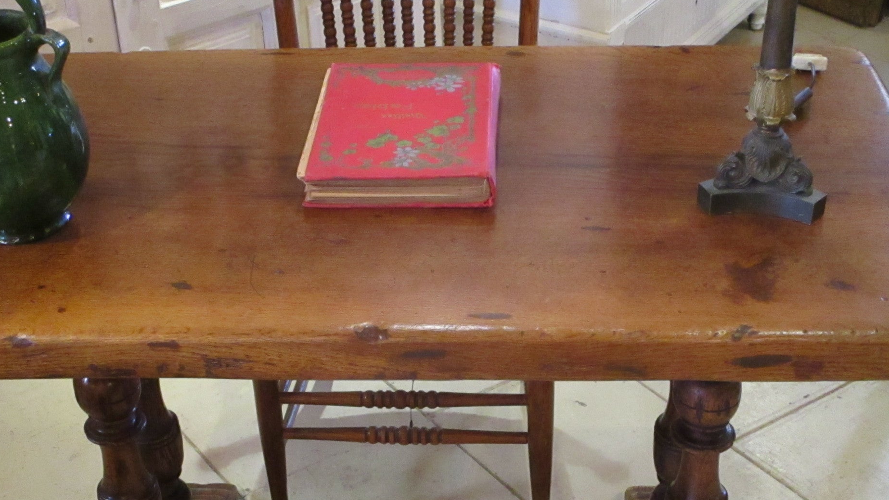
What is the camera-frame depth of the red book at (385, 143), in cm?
117.3
